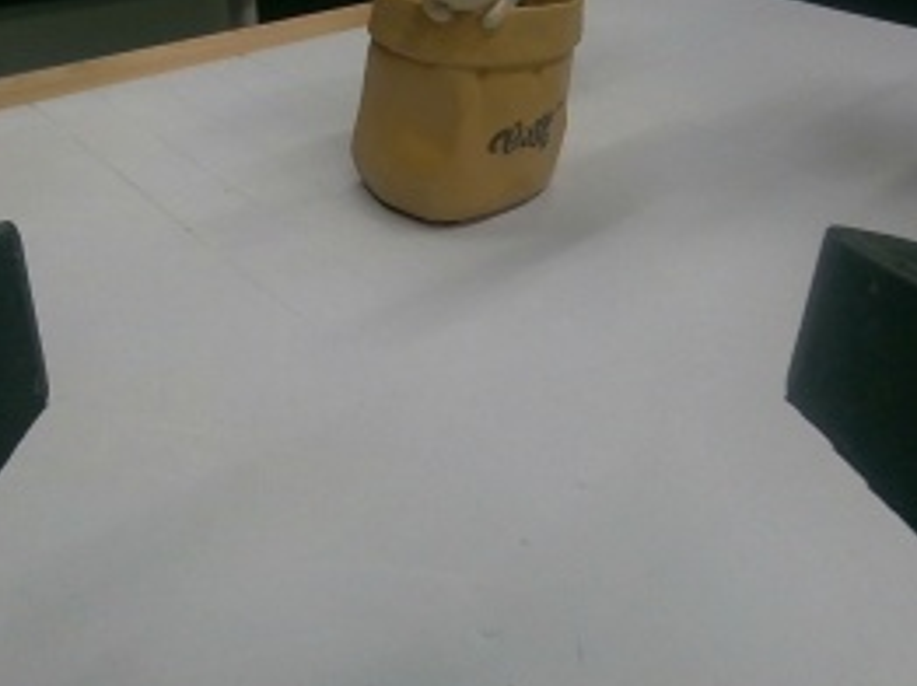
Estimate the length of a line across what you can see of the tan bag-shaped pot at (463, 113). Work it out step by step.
True size ≈ 7.5 cm
Edges: (365, 78), (566, 106)
Size in pixels = √((566 - 365)² + (106 - 78)²) = 203 px
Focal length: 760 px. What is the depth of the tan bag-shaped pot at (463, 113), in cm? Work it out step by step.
Depth = focal length × true size / size in pixels = 760 × 7.5 / 203 = 28.1 cm
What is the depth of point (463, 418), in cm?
20.5
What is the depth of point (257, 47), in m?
0.50
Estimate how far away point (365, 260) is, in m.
0.27
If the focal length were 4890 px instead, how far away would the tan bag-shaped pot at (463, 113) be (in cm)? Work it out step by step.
Depth = focal length × true size / size in pixels = 4890 × 7.5 / 203 = 180.7 cm
